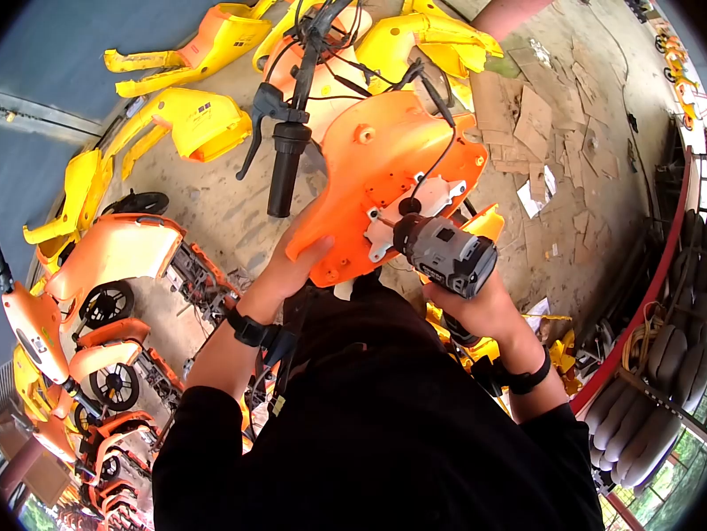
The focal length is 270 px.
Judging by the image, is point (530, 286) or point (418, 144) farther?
point (530, 286)

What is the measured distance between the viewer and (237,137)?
1.148 meters

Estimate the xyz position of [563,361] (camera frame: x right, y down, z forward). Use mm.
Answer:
(1604, 726, 1507)

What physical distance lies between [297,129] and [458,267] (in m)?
0.266

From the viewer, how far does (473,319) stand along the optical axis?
271mm

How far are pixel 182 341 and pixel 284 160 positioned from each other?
1407mm

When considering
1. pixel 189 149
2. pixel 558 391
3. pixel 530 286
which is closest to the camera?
pixel 558 391

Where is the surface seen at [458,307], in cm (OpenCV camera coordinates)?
(11.4, 4.6, 27.8)

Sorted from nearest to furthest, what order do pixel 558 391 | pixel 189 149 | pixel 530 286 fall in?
pixel 558 391 < pixel 189 149 < pixel 530 286

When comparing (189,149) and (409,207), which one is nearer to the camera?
(409,207)

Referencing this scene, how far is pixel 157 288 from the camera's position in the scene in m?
1.242

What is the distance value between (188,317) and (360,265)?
4.393 ft

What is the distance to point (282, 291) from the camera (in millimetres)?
346

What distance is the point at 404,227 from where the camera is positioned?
0.277m

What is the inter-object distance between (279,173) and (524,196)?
1.576 metres

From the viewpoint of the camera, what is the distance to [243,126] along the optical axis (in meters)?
1.141

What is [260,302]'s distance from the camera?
33.8cm

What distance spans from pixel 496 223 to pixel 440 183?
17.86 inches

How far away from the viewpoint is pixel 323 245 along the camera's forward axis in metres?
0.348

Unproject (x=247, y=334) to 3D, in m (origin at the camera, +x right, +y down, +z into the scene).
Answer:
(-0.140, 0.091, 0.333)

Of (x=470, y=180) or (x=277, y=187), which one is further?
(x=277, y=187)

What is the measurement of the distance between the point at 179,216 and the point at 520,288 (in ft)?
6.699

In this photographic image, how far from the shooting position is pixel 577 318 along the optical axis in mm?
1632
